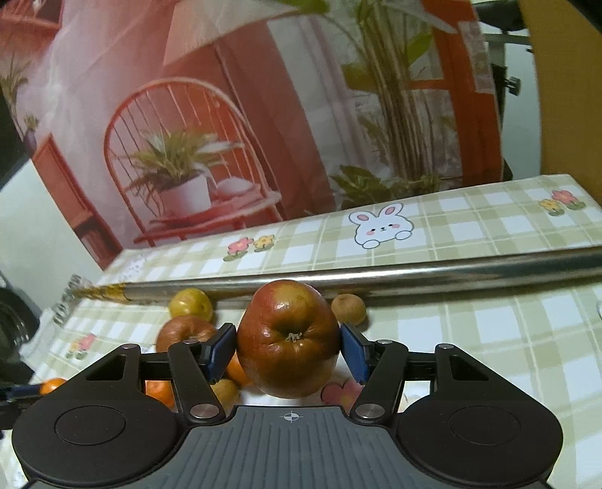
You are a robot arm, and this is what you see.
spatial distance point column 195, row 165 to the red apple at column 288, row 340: 584mm
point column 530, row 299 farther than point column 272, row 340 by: 54mm
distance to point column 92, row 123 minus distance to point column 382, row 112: 75mm
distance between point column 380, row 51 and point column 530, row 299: 468mm
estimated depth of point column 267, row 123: 519mm
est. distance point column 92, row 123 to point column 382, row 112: 708mm
